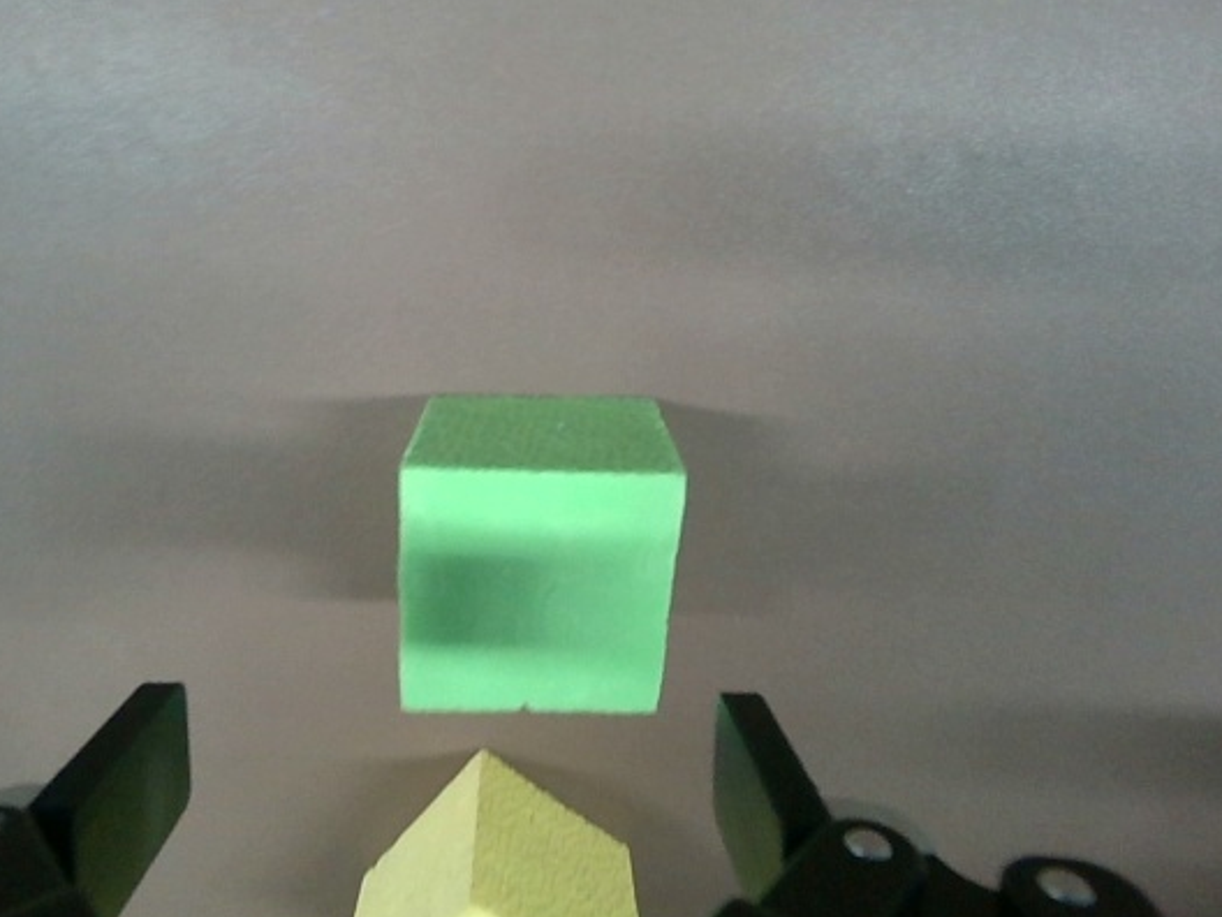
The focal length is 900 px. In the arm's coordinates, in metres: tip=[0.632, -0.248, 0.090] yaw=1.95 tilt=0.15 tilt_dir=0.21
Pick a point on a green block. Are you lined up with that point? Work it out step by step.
Green block: at (538, 554)
Spot straight below the gripper: (467, 641)
Gap right in the picture ≈ 0.016 m
Gap up in the picture ≈ 0.021 m
Picture right, in the arm's axes = (cos(yaw), sin(yaw)) = (cos(1.95), sin(1.95)) = (-0.370, 0.929)
Picture up, in the arm's axes = (-sin(yaw), cos(yaw)) = (-0.929, -0.370)
Move = gap right · picture right + gap up · picture up = 0.016 · (-0.370, 0.929) + 0.021 · (-0.929, -0.370) = (-0.025, 0.007) m
New position = tip + move = (0.632, -0.248) + (-0.025, 0.007) = (0.607, -0.241) m
Length of the move = √((-0.025)² + 0.007²) = 0.026 m
Lined up (within 0.02 m)? 0.026 ≥ 0.02, so no
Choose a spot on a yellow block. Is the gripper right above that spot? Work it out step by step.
Yellow block: at (498, 857)
Spot straight below the gripper: (467, 641)
Gap right in the picture ≈ 0.004 m
Gap up in the picture ≈ -0.080 m
Picture right, in the arm's axes = (cos(yaw), sin(yaw)) = (cos(1.95), sin(1.95)) = (-0.370, 0.929)
Picture up, in the arm's axes = (-sin(yaw), cos(yaw)) = (-0.929, -0.370)
Move = gap right · picture right + gap up · picture up = 0.004 · (-0.370, 0.929) + (-0.080) · (-0.929, -0.370) = (0.073, 0.033) m
New position = tip + move = (0.632, -0.248) + (0.073, 0.033) = (0.705, -0.215) m
Length of the move = √(0.073² + 0.033²) = 0.080 m
Lined up (within 0.02 m)? 0.080 ≥ 0.02, so no
